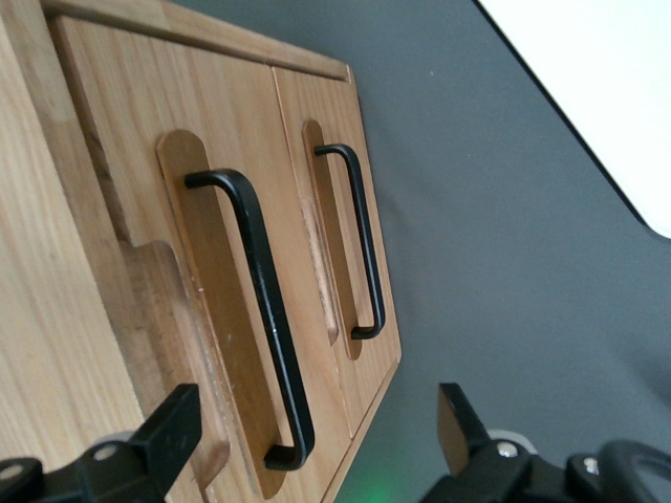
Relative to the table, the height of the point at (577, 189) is 0.0 cm.
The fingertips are 31.6 cm off the table.
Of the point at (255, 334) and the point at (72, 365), the point at (255, 334) is lower.
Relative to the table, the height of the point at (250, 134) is 21.3 cm.
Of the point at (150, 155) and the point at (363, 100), the point at (363, 100) is lower.
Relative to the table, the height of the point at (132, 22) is 28.5 cm.
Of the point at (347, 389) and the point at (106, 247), the point at (347, 389) is lower.
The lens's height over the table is 42.9 cm.
